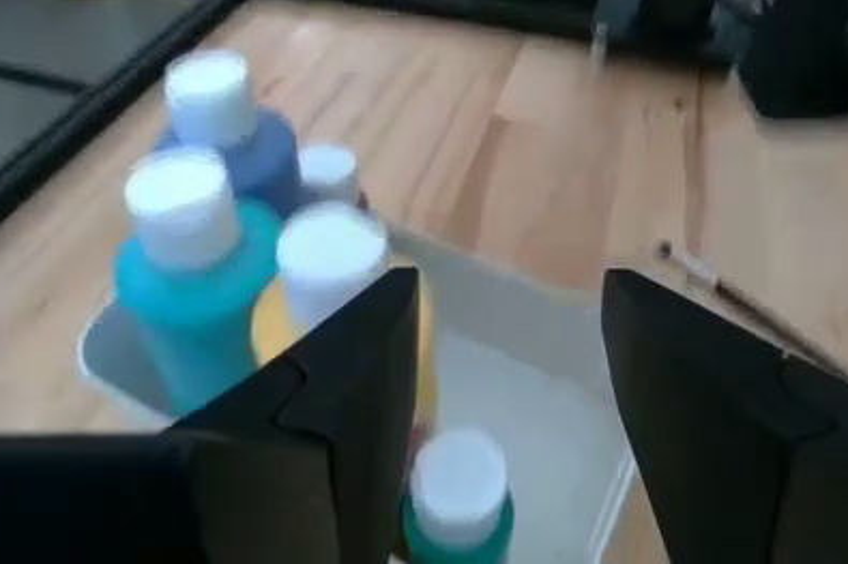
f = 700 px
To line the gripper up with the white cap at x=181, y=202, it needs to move 8 cm to the left.
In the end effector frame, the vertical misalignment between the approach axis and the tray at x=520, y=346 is 13 cm down.
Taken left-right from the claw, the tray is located 2 cm to the right.
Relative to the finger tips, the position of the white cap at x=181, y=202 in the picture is higher.
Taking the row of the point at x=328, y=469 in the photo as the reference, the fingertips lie above it.
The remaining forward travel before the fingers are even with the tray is 19 cm.
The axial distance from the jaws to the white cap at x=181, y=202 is 7 cm.
